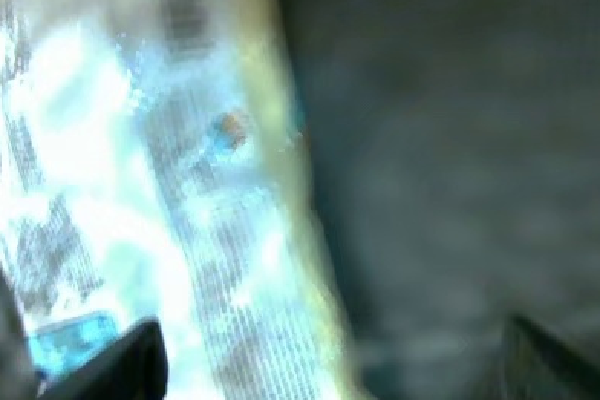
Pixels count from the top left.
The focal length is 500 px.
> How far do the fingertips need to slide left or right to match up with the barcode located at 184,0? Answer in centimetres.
5.8 to the left
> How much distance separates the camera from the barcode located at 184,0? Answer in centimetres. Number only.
19.0
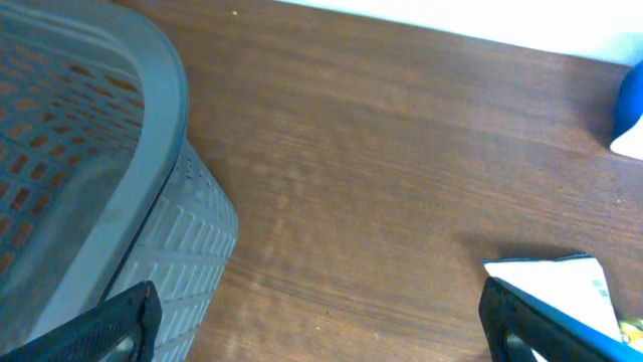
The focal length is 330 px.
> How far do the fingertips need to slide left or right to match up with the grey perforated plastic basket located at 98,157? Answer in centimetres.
28.5 to the left
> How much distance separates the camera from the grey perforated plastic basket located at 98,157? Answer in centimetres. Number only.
41.1
